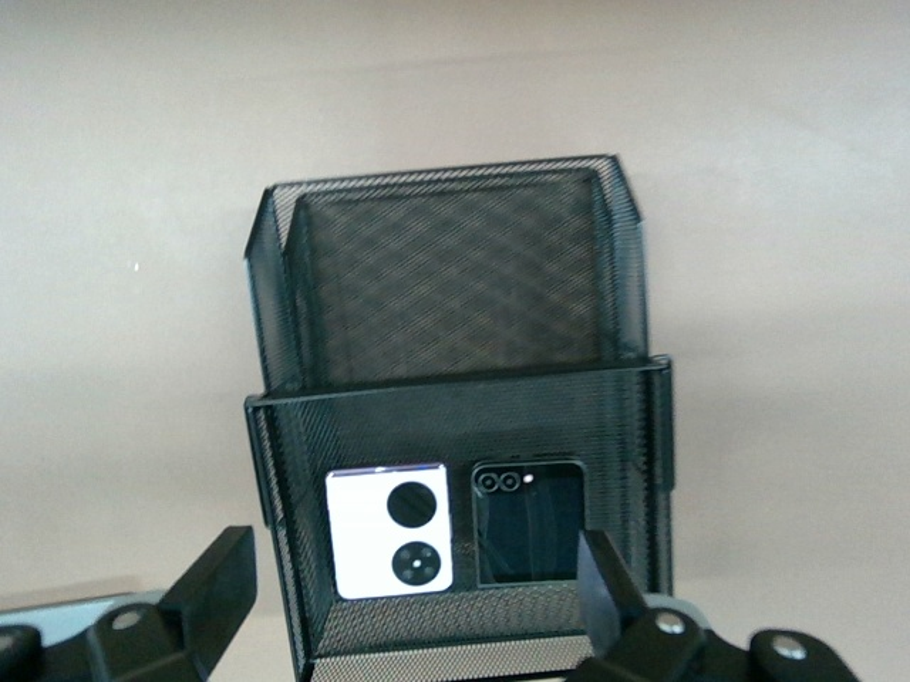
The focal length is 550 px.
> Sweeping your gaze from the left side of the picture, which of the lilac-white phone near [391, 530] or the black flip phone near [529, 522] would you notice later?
the black flip phone
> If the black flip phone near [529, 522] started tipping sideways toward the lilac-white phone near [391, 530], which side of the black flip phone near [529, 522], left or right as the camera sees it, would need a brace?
left
